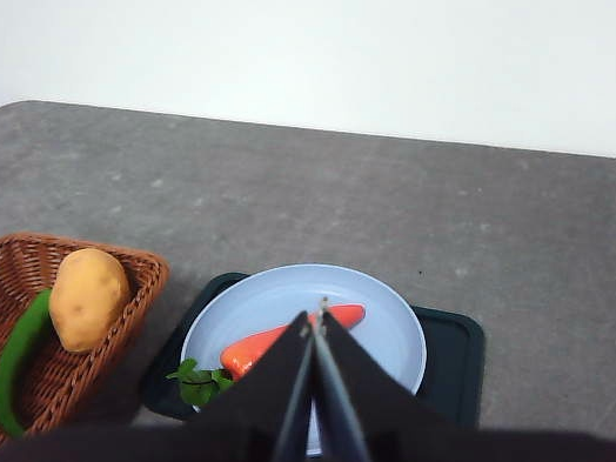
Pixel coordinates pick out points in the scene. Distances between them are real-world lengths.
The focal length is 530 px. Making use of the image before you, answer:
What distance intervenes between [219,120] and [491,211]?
469mm

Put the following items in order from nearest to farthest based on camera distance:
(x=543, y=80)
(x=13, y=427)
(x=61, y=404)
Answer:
(x=61, y=404), (x=13, y=427), (x=543, y=80)

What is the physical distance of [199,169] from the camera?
0.747 metres

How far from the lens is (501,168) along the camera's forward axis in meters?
0.704

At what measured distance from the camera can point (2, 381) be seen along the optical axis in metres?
0.425

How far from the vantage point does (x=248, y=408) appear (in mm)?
84

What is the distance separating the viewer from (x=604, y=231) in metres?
0.586

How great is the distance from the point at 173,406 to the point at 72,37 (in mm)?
712

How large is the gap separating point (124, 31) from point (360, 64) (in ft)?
1.277

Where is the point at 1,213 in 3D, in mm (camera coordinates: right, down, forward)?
(-391, -23, 685)

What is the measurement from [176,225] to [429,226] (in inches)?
11.86

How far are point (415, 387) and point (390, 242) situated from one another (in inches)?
8.63

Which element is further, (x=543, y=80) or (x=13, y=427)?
(x=543, y=80)

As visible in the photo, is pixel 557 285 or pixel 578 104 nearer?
pixel 557 285

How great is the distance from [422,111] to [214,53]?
331 millimetres

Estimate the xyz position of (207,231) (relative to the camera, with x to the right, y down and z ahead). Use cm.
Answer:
(-11.9, 0.0, 63.1)

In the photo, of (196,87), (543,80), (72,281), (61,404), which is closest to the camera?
(61,404)

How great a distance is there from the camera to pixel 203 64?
836 millimetres

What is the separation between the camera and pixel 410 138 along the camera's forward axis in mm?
788

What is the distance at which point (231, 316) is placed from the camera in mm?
488

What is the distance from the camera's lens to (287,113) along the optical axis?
83.6 centimetres

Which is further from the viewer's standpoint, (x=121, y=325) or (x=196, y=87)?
(x=196, y=87)

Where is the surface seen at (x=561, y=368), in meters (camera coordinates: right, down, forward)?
(0.211, 0.115, 0.444)
